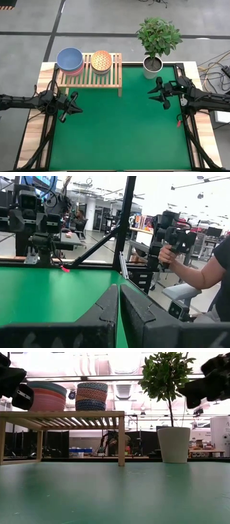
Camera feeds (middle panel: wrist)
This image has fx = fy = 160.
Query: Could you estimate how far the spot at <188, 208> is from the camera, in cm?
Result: 459.8 centimetres
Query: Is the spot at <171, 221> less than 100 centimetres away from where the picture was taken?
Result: yes
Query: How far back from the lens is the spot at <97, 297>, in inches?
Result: 20.1 inches
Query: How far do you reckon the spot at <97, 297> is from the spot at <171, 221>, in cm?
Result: 55.2 centimetres
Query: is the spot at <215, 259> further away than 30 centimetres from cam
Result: yes
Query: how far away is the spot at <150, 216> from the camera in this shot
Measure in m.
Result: 3.562 metres
